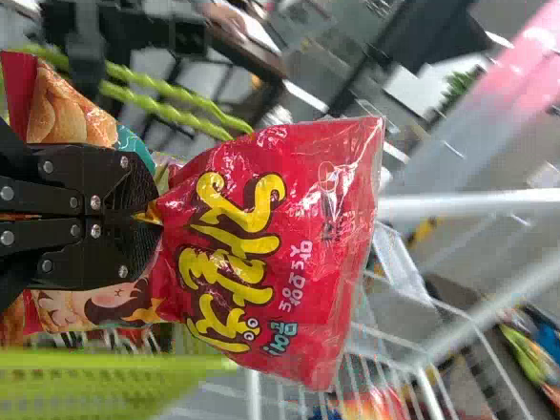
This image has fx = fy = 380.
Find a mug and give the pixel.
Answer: The camera can't see the mug from here.
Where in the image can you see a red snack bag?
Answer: (292, 245)
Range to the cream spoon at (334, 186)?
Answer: This image doesn't seem to have a cream spoon in it.
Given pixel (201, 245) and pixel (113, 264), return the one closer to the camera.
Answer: Pixel (113, 264)
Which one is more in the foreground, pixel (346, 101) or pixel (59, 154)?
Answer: Pixel (59, 154)
